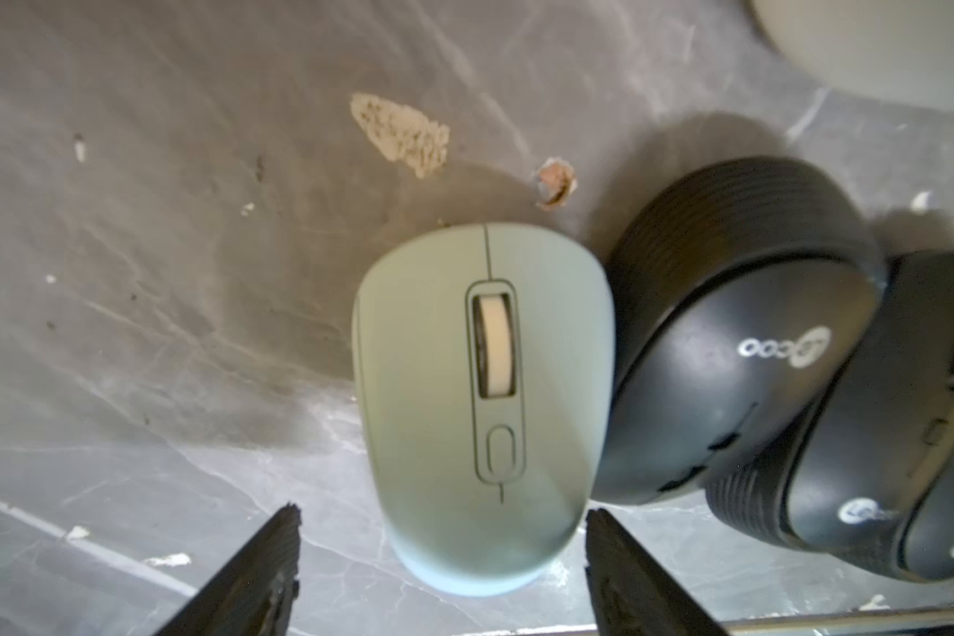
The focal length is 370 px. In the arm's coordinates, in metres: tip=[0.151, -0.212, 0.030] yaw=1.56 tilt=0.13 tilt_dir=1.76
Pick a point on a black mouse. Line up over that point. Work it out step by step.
Black mouse: at (734, 343)
Where the gripper would land: (437, 529)
Offset right in the image: about 0.060 m
Offset up in the image: about 0.050 m
Image right, in the arm's axes = (cos(yaw), sin(yaw)) = (cos(1.56), sin(1.56)) = (0.011, 1.000)
Image up, in the arm's axes = (-sin(yaw), cos(yaw)) = (-1.000, 0.011)
Move = offset right * image right + offset up * image up = 0.060 * (0.011, 1.000) + 0.050 * (-1.000, 0.011) = (-0.049, 0.061) m
Goal = tip + move = (0.151, -0.212) + (-0.049, 0.061) = (0.102, -0.151) m
Distance to move = sqrt((-0.049)^2 + 0.061^2) = 0.078 m
Lined up before moving (within 0.02 m)? 0.078 >= 0.02, so no
